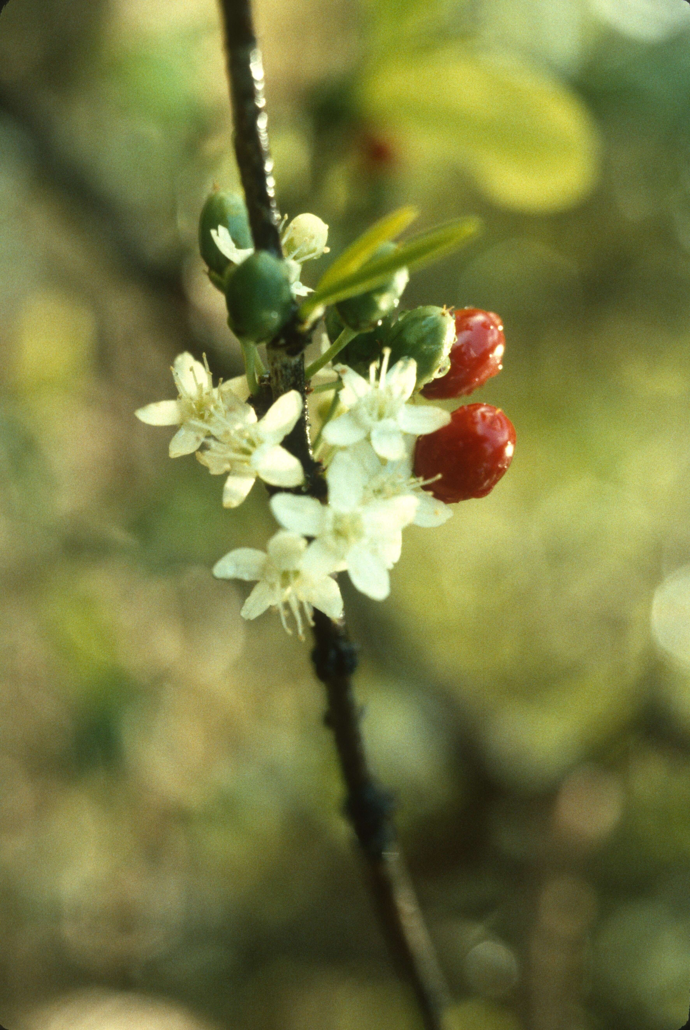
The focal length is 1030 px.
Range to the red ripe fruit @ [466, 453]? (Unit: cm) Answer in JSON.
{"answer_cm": 8.6}
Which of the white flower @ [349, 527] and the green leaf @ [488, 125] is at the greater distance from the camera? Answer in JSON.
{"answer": "green leaf"}
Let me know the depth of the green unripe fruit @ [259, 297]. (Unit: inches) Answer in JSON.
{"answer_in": 2.7}
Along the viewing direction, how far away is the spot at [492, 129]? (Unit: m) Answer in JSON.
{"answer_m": 0.114}
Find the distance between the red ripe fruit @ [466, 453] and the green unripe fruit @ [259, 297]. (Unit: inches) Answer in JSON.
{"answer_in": 1.0}
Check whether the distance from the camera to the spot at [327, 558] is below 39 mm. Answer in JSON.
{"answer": false}
